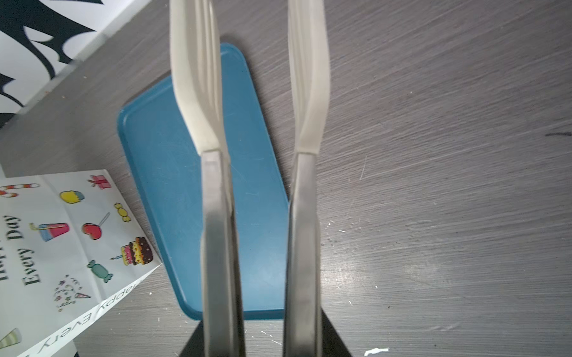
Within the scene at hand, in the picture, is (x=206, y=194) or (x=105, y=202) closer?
(x=206, y=194)

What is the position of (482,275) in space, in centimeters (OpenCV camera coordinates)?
(21.6, 10.1, 25.9)

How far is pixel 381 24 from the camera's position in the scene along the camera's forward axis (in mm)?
243

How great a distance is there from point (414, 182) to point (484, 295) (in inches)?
5.51

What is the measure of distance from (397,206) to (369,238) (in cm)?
5.1

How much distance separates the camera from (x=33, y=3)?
0.280 metres

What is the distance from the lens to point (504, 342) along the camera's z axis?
26.4 cm

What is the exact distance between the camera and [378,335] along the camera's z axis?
303mm

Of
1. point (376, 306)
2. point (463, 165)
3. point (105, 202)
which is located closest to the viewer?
point (463, 165)

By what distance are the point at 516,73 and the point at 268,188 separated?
27.3 cm

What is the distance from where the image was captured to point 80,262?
0.289m

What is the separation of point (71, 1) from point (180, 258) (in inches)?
16.48

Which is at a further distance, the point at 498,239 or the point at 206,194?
the point at 498,239

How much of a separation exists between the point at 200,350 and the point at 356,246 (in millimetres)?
258

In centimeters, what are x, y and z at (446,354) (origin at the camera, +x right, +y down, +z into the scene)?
(19.7, 20.4, 28.4)

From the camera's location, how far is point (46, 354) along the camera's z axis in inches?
10.15

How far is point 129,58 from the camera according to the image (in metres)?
0.336

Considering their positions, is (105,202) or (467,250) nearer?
(467,250)

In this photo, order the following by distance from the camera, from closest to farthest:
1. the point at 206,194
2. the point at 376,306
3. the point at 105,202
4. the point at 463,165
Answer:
the point at 206,194
the point at 463,165
the point at 376,306
the point at 105,202

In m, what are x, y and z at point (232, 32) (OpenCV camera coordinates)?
(-0.073, -0.183, 0.283)

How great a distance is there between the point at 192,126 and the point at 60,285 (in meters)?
0.371

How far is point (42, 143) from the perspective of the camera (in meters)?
0.434

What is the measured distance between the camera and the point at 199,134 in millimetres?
68
